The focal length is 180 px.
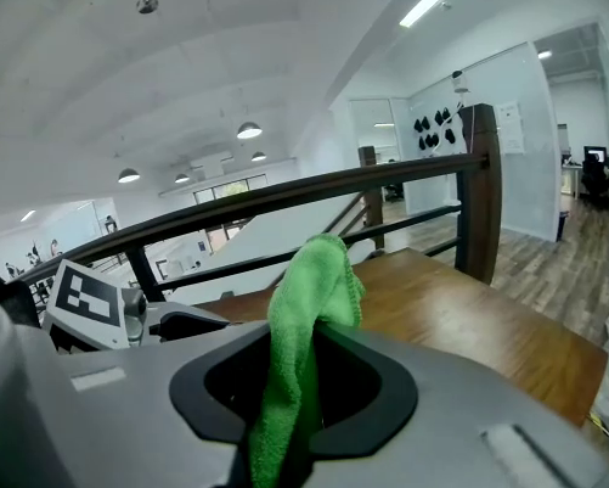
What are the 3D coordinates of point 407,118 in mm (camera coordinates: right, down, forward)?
(2059, -2439, 2890)

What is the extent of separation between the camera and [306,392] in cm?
9.5

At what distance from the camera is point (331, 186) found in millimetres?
551

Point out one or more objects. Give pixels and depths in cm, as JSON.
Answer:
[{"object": "cloth", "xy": [305, 330], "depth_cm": 9.0}]

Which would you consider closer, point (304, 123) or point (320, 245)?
point (320, 245)

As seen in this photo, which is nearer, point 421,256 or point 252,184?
point 421,256

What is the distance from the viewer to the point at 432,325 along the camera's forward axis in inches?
11.31

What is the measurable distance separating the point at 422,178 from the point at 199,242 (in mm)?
6721

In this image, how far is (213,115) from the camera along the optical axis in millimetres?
3811

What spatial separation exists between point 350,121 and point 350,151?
20.73 inches

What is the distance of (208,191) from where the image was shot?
6178 mm

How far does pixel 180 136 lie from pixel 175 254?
393.9 centimetres

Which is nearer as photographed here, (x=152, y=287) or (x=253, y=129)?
(x=152, y=287)

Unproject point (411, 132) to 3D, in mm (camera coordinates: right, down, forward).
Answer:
(2136, -2184, 2973)

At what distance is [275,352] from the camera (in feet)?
0.286

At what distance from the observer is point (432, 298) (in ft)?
1.139

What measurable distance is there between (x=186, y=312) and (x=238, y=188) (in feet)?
22.138

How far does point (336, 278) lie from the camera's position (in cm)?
10.4
